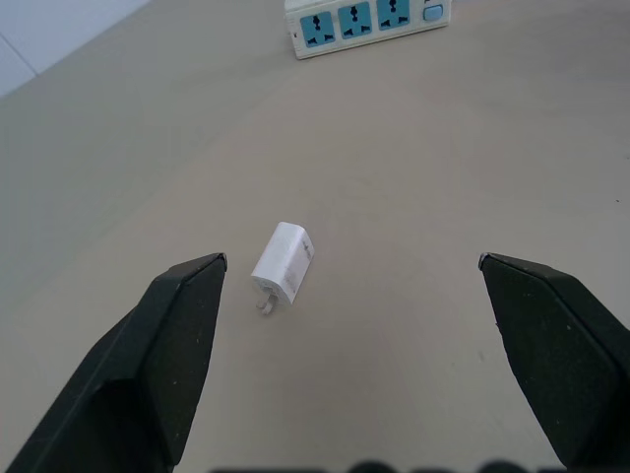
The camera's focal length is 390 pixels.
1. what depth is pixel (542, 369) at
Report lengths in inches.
About 3.0 inches.
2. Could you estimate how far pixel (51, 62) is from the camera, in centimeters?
About 60.0 centimeters.
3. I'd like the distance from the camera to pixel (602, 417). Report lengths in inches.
About 2.4 inches.
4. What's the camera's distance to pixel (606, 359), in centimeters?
About 6.0 centimeters.
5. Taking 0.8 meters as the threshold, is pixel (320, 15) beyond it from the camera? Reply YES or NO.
NO.
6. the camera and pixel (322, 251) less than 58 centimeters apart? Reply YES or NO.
YES.
